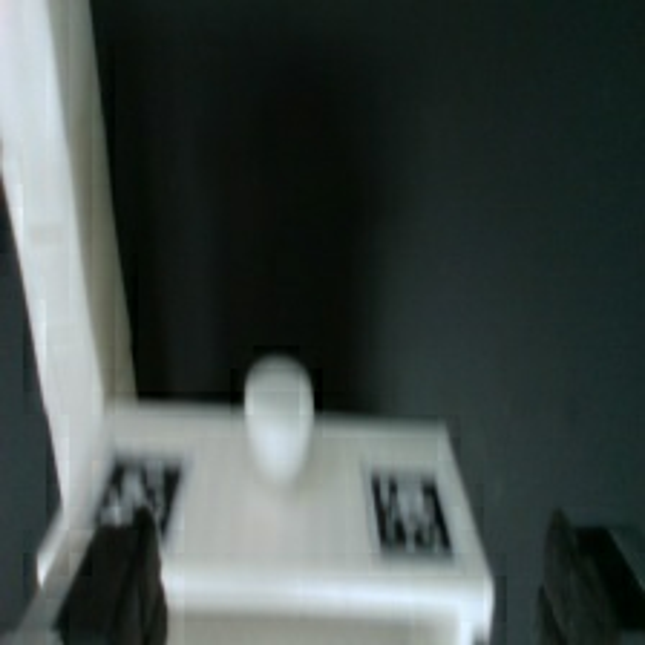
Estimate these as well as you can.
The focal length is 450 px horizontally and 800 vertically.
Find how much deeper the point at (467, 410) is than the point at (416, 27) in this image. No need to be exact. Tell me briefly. Around 37 millimetres, I think.
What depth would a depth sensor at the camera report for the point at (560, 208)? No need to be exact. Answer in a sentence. The depth is 185 millimetres.
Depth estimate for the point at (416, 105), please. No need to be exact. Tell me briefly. Roughly 173 millimetres.
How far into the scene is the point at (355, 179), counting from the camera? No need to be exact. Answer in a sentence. I'd say 178 millimetres.
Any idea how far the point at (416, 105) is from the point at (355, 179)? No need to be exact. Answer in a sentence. I'd say 28 millimetres.
